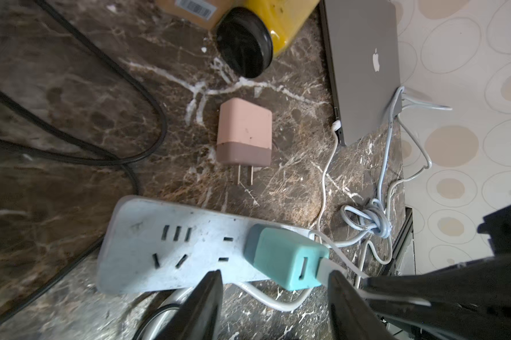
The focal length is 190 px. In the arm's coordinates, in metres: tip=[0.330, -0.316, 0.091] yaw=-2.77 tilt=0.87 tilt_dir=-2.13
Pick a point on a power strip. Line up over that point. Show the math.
Power strip: at (167, 241)
Spot straight below the gripper: (223, 251)
Error right in the image ≈ -0.034 m
Error up in the image ≈ 0.014 m
Image right, in the arm's axes = (cos(yaw), sin(yaw)) = (cos(-2.77), sin(-2.77)) = (-0.932, -0.363)
Image up, in the arm's axes = (-sin(yaw), cos(yaw)) = (0.363, -0.932)
Move = error right × image right + error up × image up = -0.034 × (-0.932, -0.363) + 0.014 × (0.363, -0.932) = (0.037, -0.001) m
Goal = tip + move = (0.330, -0.316) + (0.037, -0.001) = (0.367, -0.317) m
Length of the move = √(0.037² + (-0.001)²) = 0.037 m
Lined up already (within 0.02 m)? 0.037 ≥ 0.02, so no
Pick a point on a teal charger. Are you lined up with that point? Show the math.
Teal charger: at (284, 255)
Spot straight below the gripper: (223, 251)
Error right in the image ≈ 0.019 m
Error up in the image ≈ 0.003 m
Image right, in the arm's axes = (cos(yaw), sin(yaw)) = (cos(-2.77), sin(-2.77)) = (-0.932, -0.363)
Image up, in the arm's axes = (-sin(yaw), cos(yaw)) = (0.363, -0.932)
Move = error right × image right + error up × image up = 0.019 × (-0.932, -0.363) + 0.003 × (0.363, -0.932) = (-0.017, -0.010) m
Goal = tip + move = (0.330, -0.316) + (-0.017, -0.010) = (0.313, -0.326) m
Length of the move = √((-0.017)² + (-0.010)²) = 0.01972 m
Lined up (within 0.02 m)? 0.01972 < 0.02, so yes
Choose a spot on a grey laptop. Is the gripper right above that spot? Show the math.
Grey laptop: at (358, 23)
Spot straight below the gripper: (223, 251)
Error right in the image ≈ 0.244 m
Error up in the image ≈ 0.270 m
Image right, in the arm's axes = (cos(yaw), sin(yaw)) = (cos(-2.77), sin(-2.77)) = (-0.932, -0.363)
Image up, in the arm's axes = (-sin(yaw), cos(yaw)) = (0.363, -0.932)
Move = error right × image right + error up × image up = 0.244 × (-0.932, -0.363) + 0.270 × (0.363, -0.932) = (-0.129, -0.340) m
Goal = tip + move = (0.330, -0.316) + (-0.129, -0.340) = (0.201, -0.656) m
Length of the move = √((-0.129)² + (-0.340)²) = 0.364 m
Lined up (within 0.02 m)? 0.364 ≥ 0.02, so no
